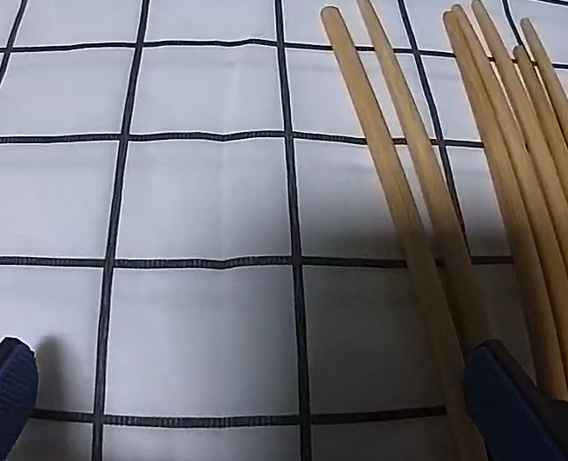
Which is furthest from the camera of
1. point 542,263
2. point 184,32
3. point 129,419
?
point 184,32

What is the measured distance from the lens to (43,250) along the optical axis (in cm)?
12.8

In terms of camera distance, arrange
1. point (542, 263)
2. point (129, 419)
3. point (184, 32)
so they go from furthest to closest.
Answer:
point (184, 32) > point (542, 263) > point (129, 419)

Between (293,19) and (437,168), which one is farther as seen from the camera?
(293,19)

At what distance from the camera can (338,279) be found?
132 mm

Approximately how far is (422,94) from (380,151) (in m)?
0.031

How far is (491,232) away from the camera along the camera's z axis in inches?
5.62

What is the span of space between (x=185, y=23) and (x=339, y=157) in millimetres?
72

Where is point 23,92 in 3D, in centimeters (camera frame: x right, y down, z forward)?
(-8.2, -4.3, 15.0)

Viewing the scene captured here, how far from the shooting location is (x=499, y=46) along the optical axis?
0.576 ft

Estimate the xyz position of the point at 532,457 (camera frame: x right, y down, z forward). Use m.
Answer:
(0.044, 0.041, 0.081)

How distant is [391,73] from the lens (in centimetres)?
16.5

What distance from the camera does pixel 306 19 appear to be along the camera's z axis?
17.4 centimetres

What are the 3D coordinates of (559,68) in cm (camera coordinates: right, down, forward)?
(10.7, -6.0, 17.9)

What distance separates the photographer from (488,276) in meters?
0.136

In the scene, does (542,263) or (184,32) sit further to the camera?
(184,32)

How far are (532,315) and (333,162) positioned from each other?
0.229ft

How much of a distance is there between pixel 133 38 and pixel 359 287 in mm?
108

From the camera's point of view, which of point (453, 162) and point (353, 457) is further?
point (453, 162)

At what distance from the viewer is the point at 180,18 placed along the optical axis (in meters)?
0.169

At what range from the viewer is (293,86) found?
0.159 m
